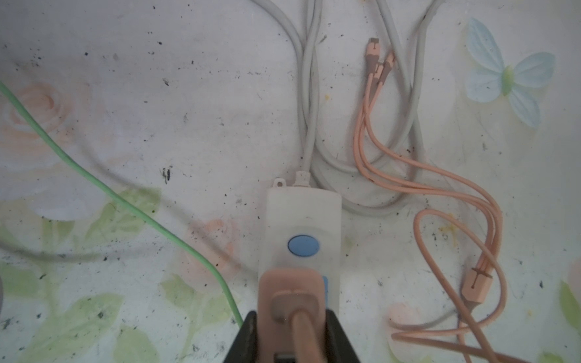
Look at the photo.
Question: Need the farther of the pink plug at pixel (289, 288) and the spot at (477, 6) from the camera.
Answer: Farther: the spot at (477, 6)

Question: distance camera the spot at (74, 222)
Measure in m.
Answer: I'd estimate 0.148 metres.

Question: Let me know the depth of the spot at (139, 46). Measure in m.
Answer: Close to 0.176 metres.

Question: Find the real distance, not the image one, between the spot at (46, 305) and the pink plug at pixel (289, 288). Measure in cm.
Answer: About 16.7 centimetres, straight-line.

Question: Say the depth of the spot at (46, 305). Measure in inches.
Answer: About 5.4 inches from the camera.

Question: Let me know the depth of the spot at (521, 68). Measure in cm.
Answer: Maybe 22.9 centimetres.

